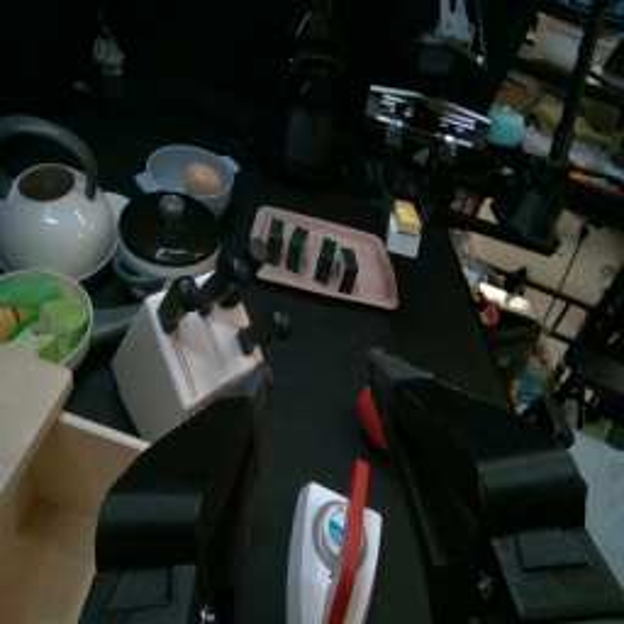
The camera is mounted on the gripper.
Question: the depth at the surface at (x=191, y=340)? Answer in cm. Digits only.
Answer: 26.6

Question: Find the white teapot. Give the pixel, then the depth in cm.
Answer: (x=49, y=220), 39.6 centimeters

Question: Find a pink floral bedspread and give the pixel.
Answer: not in the image

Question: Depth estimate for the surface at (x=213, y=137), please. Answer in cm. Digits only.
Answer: 73.6

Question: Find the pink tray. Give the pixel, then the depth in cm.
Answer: (x=325, y=259), 54.5 centimeters

